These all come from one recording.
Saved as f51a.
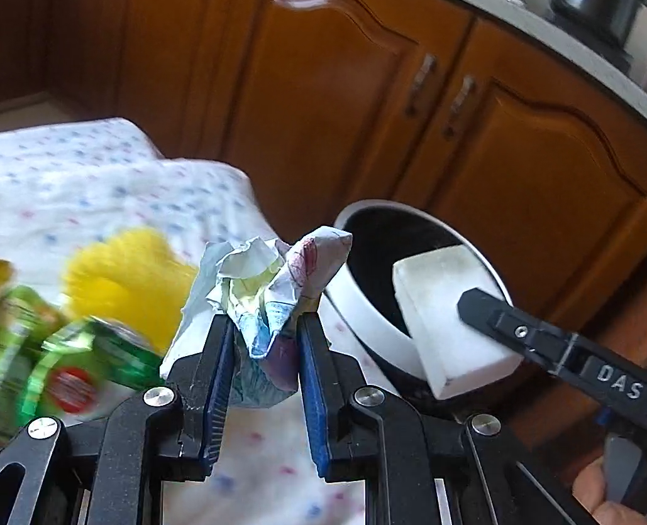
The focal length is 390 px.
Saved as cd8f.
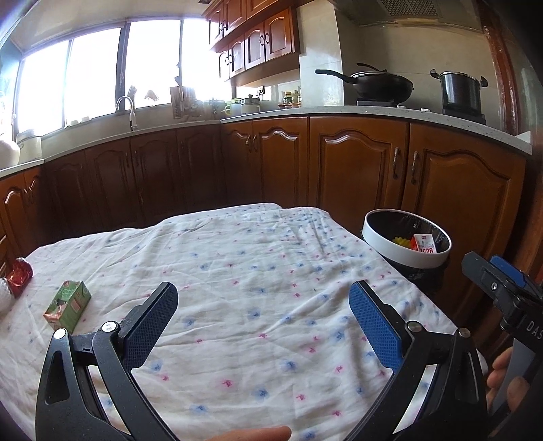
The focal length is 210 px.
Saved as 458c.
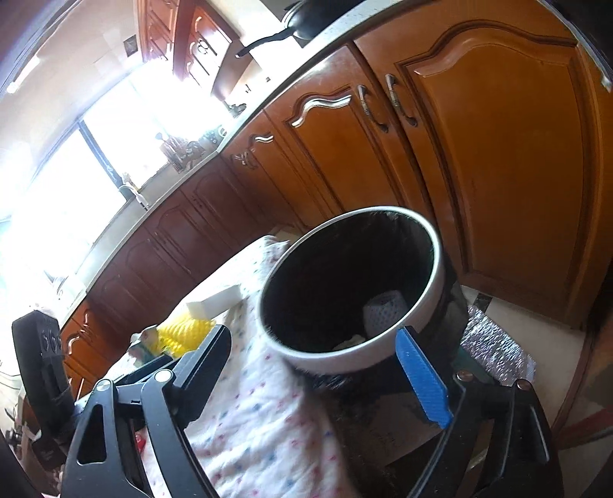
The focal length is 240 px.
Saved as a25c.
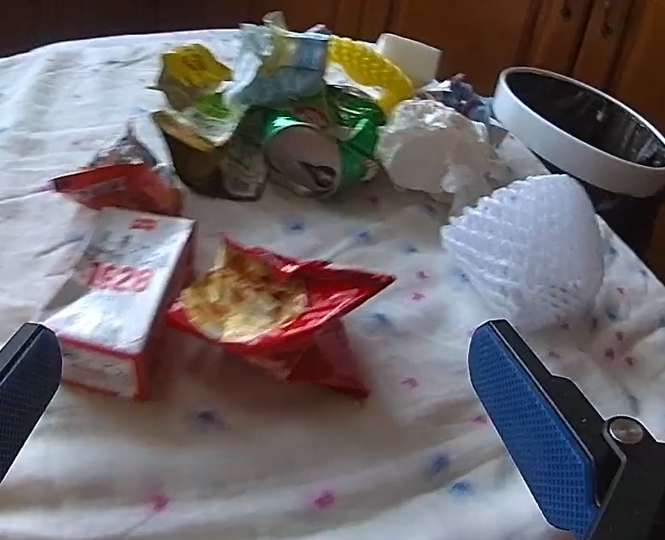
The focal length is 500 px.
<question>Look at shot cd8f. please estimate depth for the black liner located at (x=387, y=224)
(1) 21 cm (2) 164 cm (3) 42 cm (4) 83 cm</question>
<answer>3</answer>
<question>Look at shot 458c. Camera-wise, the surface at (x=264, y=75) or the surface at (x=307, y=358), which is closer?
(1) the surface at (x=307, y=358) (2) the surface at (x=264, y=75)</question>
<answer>1</answer>
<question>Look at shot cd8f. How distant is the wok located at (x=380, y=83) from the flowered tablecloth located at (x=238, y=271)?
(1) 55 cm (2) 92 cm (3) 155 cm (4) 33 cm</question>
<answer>2</answer>
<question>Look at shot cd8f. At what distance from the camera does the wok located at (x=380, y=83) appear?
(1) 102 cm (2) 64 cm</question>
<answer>2</answer>
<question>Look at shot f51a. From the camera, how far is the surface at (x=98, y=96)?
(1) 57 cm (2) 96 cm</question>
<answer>2</answer>
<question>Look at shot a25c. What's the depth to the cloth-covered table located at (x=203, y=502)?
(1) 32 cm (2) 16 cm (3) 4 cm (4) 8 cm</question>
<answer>2</answer>
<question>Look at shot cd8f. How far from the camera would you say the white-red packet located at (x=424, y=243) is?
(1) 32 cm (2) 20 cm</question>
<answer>1</answer>
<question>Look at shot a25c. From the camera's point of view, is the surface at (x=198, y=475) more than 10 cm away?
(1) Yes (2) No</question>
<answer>1</answer>
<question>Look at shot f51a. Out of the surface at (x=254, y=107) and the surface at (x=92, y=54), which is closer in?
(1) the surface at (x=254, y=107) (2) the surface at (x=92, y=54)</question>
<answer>1</answer>
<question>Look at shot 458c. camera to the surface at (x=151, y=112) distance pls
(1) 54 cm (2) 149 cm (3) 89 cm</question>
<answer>2</answer>
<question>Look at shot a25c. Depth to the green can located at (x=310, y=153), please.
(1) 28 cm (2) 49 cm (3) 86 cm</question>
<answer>1</answer>
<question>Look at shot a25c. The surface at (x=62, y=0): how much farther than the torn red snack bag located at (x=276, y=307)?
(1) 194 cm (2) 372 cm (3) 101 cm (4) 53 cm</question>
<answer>3</answer>
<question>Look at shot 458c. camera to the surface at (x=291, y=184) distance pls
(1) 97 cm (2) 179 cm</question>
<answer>1</answer>
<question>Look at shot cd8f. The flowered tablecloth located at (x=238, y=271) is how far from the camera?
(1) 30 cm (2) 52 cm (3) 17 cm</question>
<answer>1</answer>
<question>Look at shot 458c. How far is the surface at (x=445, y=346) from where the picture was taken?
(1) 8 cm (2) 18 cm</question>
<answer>2</answer>
